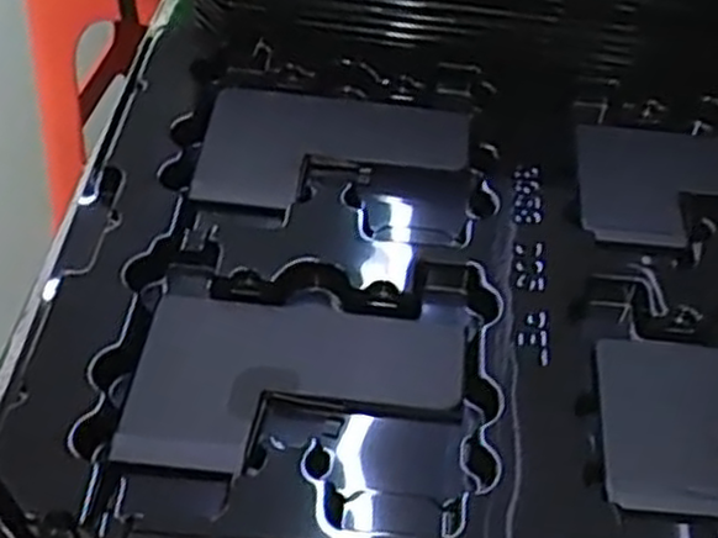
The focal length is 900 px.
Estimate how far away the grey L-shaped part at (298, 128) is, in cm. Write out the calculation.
Edge pixels: (203, 138), (464, 166)
Physical size ≈ 9.6 cm
Size in pixels = √((464 - 203)² + (166 - 138)²) = 262 px
Distance from the camera = focal length · physical size / size in pixels = 900 · 9.6 / 262 = 33.0 cm
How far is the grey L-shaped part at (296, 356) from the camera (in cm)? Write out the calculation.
Edge pixels: (133, 380), (461, 398)
Physical size ≈ 9.6 cm
Size in pixels = √((461 - 133)² + (398 - 380)²) = 328 px
Distance from the camera = focal length · physical size / size in pixels = 900 · 9.6 / 328 = 26.3 cm
